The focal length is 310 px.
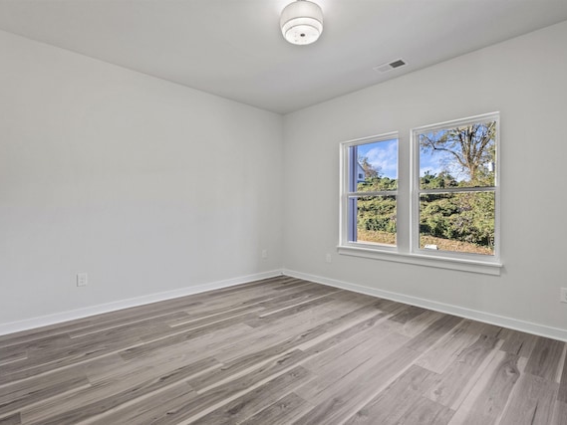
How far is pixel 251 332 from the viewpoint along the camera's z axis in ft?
9.11

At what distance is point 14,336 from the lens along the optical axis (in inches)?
108

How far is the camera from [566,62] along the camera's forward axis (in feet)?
8.21

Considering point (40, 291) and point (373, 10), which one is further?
point (40, 291)

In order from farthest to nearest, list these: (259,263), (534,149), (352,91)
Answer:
(259,263) > (352,91) > (534,149)

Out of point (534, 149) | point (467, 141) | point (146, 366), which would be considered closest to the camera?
point (146, 366)

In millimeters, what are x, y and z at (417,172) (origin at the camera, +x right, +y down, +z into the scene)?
(1554, -461, 3556)

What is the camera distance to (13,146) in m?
2.83

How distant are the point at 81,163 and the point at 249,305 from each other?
2289 mm

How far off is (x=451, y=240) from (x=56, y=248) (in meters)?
3.98

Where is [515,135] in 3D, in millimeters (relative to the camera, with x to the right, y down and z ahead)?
(2118, -698, 2762)

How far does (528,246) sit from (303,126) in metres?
3.26

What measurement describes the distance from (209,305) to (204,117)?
239 centimetres

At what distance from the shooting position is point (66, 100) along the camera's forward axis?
3091 mm

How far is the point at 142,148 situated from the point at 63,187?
886 mm

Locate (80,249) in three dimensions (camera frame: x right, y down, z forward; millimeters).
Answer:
(-2031, 371, 3178)

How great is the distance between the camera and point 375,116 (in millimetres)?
3868

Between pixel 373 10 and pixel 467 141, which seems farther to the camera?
pixel 467 141

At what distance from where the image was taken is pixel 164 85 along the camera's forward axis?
12.4 feet

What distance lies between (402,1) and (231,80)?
2098 mm

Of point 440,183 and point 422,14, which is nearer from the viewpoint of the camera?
point 422,14

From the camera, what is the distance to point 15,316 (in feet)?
9.37

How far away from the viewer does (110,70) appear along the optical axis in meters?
3.34
